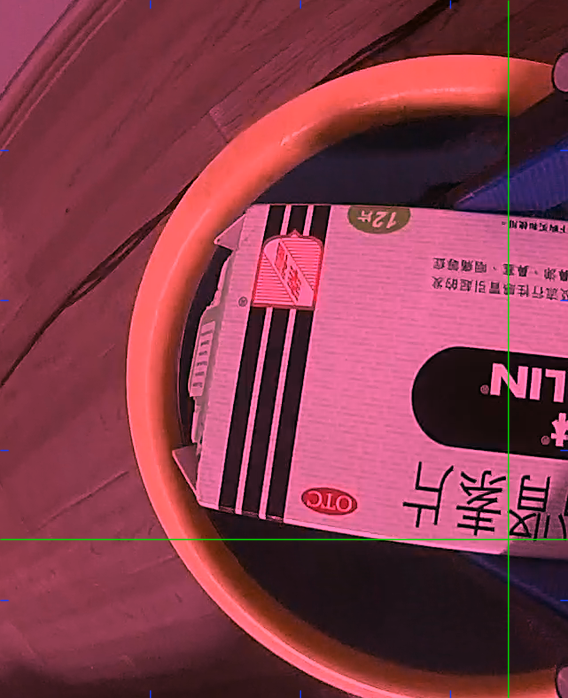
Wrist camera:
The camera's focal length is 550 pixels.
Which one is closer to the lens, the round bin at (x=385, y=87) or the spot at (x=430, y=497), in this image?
spot at (x=430, y=497)

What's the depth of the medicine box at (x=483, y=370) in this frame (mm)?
100

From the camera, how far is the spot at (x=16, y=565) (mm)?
791

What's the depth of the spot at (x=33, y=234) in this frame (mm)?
578

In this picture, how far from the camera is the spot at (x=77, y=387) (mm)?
608

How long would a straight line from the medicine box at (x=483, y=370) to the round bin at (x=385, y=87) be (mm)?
96

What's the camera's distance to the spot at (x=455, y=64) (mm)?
137

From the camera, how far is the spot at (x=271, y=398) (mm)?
113

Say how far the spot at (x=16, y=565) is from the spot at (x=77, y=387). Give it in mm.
424

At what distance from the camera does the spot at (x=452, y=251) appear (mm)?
107

